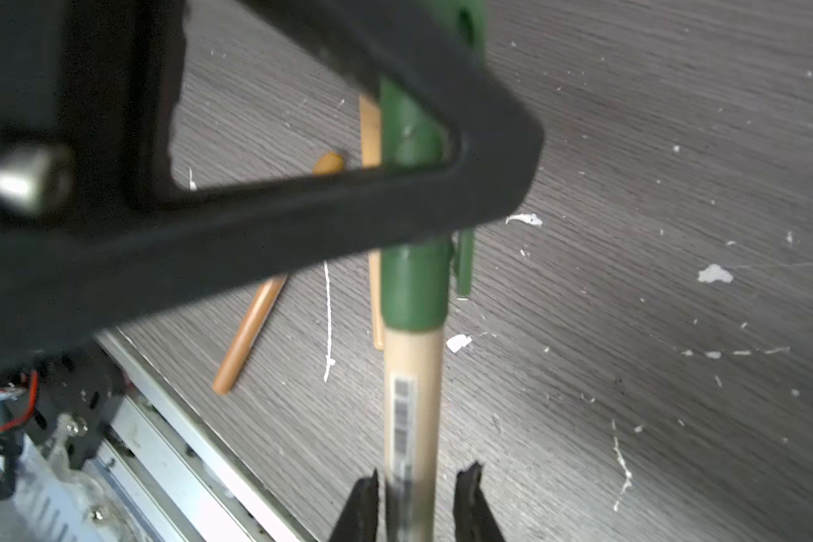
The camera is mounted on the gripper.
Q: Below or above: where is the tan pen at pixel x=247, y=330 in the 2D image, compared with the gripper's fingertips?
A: above
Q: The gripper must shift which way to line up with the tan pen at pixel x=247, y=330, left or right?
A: left
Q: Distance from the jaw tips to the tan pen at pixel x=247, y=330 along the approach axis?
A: 12.8 centimetres
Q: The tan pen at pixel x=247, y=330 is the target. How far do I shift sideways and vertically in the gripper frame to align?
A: 9.0 centimetres left, 5.1 centimetres down
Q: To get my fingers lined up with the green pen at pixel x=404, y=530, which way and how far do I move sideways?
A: 0.2 centimetres left
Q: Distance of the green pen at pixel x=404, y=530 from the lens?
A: 7.9 centimetres
